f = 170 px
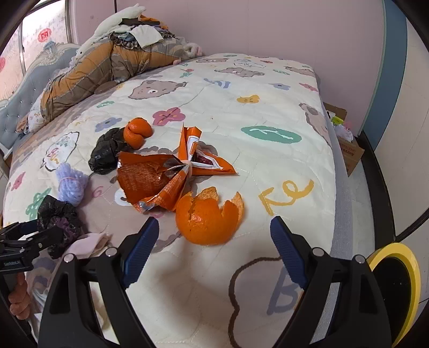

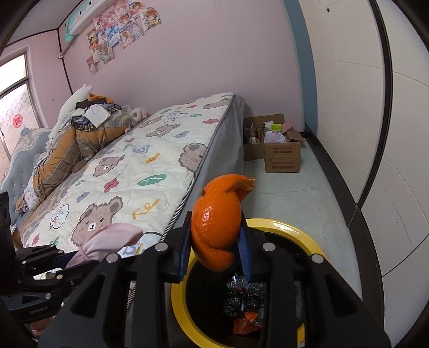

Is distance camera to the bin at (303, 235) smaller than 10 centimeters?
no
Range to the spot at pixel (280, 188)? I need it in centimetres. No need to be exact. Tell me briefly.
Close to 110 centimeters.
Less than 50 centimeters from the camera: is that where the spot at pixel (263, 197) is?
no
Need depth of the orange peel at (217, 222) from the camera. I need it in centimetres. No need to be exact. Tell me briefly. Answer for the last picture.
About 9 centimeters from the camera.
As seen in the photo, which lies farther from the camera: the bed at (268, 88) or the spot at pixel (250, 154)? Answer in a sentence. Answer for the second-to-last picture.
The bed at (268, 88) is deeper.
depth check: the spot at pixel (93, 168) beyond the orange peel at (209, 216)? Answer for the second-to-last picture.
yes
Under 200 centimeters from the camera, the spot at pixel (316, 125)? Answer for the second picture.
yes
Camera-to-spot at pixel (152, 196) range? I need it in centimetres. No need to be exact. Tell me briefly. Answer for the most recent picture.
Depth: 42 centimeters.
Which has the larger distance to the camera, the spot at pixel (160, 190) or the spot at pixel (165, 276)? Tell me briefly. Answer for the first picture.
Probably the spot at pixel (160, 190).
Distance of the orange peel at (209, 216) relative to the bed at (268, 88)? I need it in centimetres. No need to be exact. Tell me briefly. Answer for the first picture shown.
About 47 centimeters.
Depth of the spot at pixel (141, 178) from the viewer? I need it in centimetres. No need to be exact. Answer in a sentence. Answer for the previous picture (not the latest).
It's about 16 centimeters away.
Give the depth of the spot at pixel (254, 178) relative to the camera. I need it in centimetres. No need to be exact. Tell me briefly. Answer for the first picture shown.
Somewhere near 21 centimeters.
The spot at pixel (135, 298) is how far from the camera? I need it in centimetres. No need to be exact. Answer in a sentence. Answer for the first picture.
It's roughly 11 centimeters from the lens.
